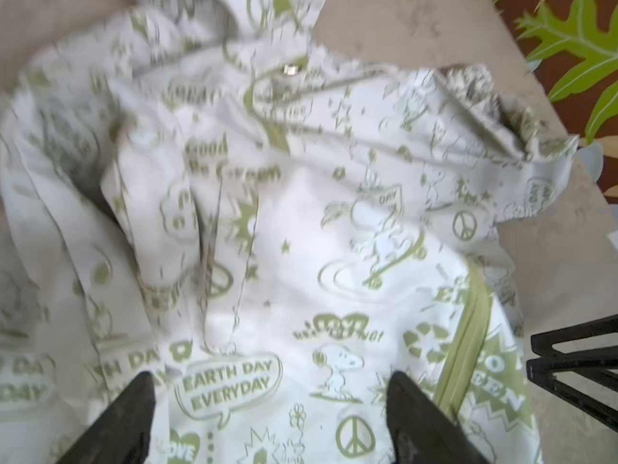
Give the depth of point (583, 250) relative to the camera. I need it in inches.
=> Its depth is about 18.8 inches.
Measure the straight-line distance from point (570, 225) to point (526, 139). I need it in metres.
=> It comes to 0.181 metres.
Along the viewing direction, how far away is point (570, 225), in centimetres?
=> About 48.1 centimetres from the camera.
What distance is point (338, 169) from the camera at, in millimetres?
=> About 309 millimetres from the camera.
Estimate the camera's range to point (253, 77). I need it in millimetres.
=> About 273 millimetres.
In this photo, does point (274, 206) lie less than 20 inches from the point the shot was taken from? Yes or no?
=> yes
